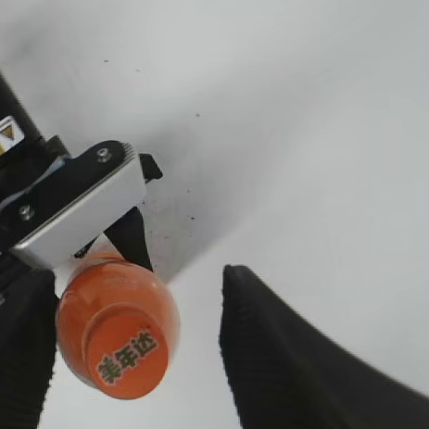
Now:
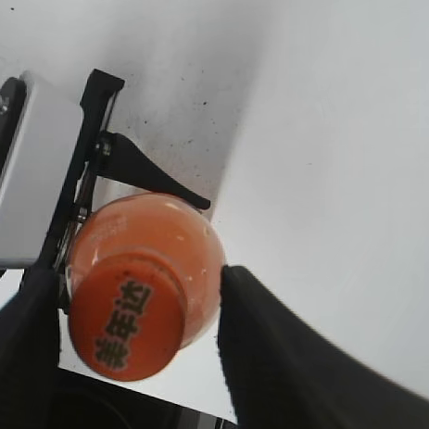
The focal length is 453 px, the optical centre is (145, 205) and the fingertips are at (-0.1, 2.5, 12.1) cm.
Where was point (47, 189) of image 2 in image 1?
[90, 227]
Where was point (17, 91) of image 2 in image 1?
[118, 153]
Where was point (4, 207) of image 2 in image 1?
[62, 221]
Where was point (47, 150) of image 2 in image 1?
[110, 203]
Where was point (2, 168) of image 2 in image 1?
[77, 196]
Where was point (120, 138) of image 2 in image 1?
[136, 211]
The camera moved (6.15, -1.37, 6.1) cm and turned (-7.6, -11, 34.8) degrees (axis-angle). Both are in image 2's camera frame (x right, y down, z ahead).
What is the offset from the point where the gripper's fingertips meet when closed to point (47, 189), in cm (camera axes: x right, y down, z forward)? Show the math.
Match in image 1: (90, 227)
Lens distortion: small
With the camera's turn undone = (90, 227) rotated by (7.6, 11, -34.8) degrees = (177, 172)
Shift in x = 177 - 47 = 130 px
Pixels from centre = 177 - 145 = 32 px
Depth = (focal length * move right - pixels from centre * move ahead) / shift = (453 * 6.15 - 32 * 6.1) / 130 = (2785.95 - 195.2) / 130 = 2590.75 / 130 = 19.9 cm
Right of the camera = (x - centre x) * depth / focal length = (47 - 145) * 19.9 / 453 = -4.3 cm
Down from the camera = (y - centre y) * depth / focal length = (189 - 205) * 19.9 / 453 = -0.7 cm
From the fingertips = (right, down, depth) - fingertips = (-4.3, -0.7, 19.9) - (-0.1, 2.5, 12.1) = (-4.2, -3.2, 7.8) cm
Would the fingertips close on that exact spot? no
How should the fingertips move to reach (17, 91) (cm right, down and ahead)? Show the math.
Match in image 1: (118, 153)
Lens distortion: small
With the camera's turn undone = (118, 153) rotated by (7.6, 11, -34.8) degrees = (157, 94)
Shift in x = 157 - 17 = 140 px
Pixels from centre = 157 - 145 = 12 px
Depth = (focal length * move right - pixels from centre * move ahead) / shift = (453 * 6.15 - 12 * 6.1) / 140 = (2785.95 - 73.2) / 140 = 2712.75 / 140 = 19.4 cm
Right of the camera = (x - centre x) * depth / focal length = (17 - 145) * 19.4 / 453 = -5.5 cm
Down from the camera = (y - centre y) * depth / focal length = (91 - 205) * 19.4 / 453 = -4.9 cm
From the fingertips = (right, down, depth) - fingertips = (-5.5, -4.9, 19.4) - (-0.1, 2.5, 12.1) = (-5.4, -7.4, 7.3) cm
Would the fingertips close on that exact spot? no
